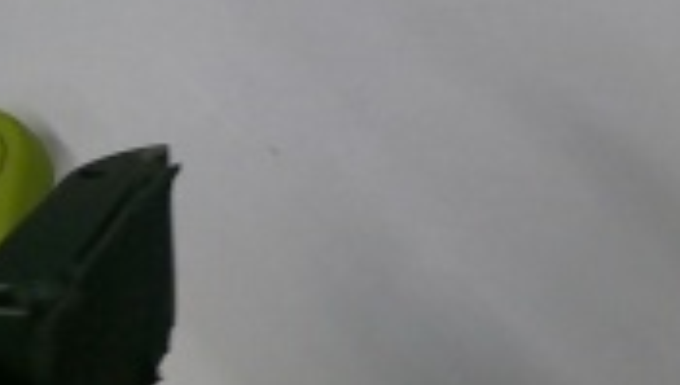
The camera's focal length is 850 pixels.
Pick the farther one: the surface at x=367, y=36 or the surface at x=211, y=363. Reply in plain English.
Answer:
Of the surface at x=367, y=36 and the surface at x=211, y=363, the more remote from the camera is the surface at x=367, y=36.
What distance is the surface at x=662, y=157 from the camera at? Reply in plain English.
Answer:
The distance from the camera to the surface at x=662, y=157 is 184 mm.
distance camera the surface at x=374, y=60
Reply in plain English.
Answer:
The photo places the surface at x=374, y=60 at a depth of 205 mm.
How distant is the surface at x=542, y=126 from the surface at x=367, y=36? Reply in plain English.
Answer:
distance from the surface at x=367, y=36 to the surface at x=542, y=126 is roughly 49 mm
Along the viewing direction, how far away is the surface at x=491, y=17? Reply in plain English.
Answer:
From the lens, the surface at x=491, y=17 is about 208 mm away.
Guess how far the surface at x=542, y=126 is from the lens. Reply in plain English.
Answer:
In camera coordinates, the surface at x=542, y=126 has a depth of 191 mm.
Depth to the surface at x=394, y=250, please. Reply in plain English.
Answer:
Looking through the camera, the surface at x=394, y=250 is about 181 mm away.
distance the surface at x=662, y=157 and the surface at x=491, y=17
Reply in plain English.
Answer:
The 3D distance between the surface at x=662, y=157 and the surface at x=491, y=17 comes to 54 mm.
